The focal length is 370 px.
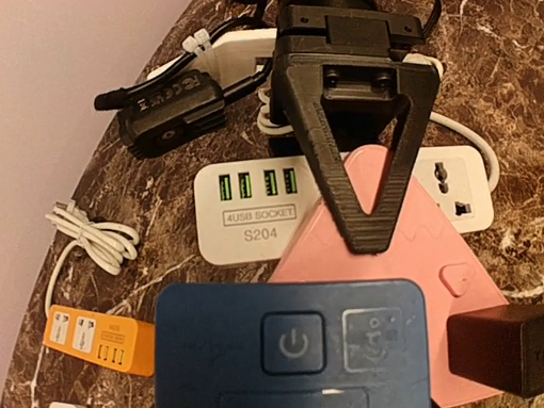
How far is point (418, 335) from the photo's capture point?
0.226 feet

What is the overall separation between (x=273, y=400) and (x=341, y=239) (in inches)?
3.30

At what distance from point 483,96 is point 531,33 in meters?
0.107

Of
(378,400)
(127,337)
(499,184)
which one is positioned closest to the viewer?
(378,400)

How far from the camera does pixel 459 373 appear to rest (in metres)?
0.118

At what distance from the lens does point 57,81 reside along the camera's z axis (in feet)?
1.548

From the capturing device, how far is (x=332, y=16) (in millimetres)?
135

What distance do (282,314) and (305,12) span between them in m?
0.120

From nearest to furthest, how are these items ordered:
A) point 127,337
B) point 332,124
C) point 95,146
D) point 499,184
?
point 332,124 → point 499,184 → point 127,337 → point 95,146

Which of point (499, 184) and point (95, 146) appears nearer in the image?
point (499, 184)

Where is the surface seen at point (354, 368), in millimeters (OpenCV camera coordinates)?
(16, 33, 66)

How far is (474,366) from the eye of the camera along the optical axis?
109mm

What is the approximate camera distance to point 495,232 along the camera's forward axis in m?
0.220

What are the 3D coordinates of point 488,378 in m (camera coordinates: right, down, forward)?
(0.073, 0.059, 0.099)

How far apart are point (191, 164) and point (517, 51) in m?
0.353

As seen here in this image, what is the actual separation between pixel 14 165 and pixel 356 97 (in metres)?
0.502

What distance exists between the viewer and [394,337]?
6.9cm

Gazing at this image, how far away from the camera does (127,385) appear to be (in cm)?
30.0

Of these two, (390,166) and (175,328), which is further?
(390,166)

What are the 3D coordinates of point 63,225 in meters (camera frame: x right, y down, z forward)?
(-0.248, 0.024, 0.387)

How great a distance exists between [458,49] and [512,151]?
4.99 inches

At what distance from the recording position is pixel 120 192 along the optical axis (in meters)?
0.430

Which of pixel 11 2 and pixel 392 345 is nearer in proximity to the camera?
pixel 392 345
